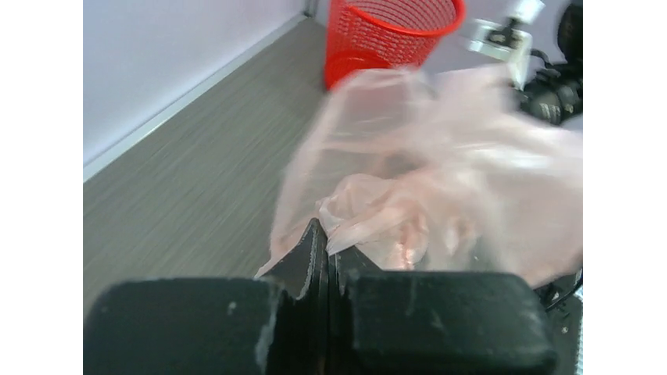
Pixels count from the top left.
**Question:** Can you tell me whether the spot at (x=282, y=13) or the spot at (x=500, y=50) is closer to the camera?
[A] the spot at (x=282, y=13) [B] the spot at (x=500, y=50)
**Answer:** B

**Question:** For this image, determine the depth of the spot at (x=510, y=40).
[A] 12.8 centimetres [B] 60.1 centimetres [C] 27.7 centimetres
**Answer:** C

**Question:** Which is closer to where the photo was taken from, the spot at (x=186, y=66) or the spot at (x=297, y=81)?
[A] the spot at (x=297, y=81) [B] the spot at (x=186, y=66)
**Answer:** B

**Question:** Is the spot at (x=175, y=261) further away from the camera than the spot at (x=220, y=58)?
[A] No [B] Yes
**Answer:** A

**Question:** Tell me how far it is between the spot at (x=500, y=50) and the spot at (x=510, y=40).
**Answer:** 1.2 centimetres.

